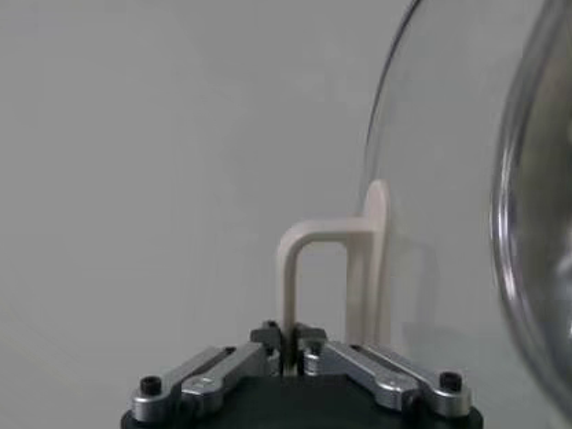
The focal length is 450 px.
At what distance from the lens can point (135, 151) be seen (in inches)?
19.79

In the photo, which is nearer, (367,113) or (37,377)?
(367,113)

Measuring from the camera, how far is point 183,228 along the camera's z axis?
20.45 inches

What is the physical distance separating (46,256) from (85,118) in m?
0.172

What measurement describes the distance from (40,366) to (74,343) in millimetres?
59

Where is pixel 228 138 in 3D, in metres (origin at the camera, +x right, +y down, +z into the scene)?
(-0.064, -0.084, 0.502)

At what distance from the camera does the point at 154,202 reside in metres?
0.513

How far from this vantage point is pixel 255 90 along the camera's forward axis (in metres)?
0.493

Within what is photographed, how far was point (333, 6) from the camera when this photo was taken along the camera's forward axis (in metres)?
0.481

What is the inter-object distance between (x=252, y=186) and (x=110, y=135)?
0.169 meters

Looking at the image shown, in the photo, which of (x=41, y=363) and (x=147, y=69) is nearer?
(x=147, y=69)

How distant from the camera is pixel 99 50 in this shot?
19.04 inches

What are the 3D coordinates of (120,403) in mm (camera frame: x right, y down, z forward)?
(-212, 241, 558)

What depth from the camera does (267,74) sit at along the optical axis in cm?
49.1

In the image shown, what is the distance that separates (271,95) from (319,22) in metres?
0.090

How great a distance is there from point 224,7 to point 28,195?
31.0cm

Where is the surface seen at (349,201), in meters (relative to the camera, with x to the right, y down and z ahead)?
(0.071, -0.015, 0.517)

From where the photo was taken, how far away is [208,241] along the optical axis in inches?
20.56

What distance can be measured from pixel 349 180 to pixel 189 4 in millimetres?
255

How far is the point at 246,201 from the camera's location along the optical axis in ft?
1.688

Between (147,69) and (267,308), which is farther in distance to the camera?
(267,308)
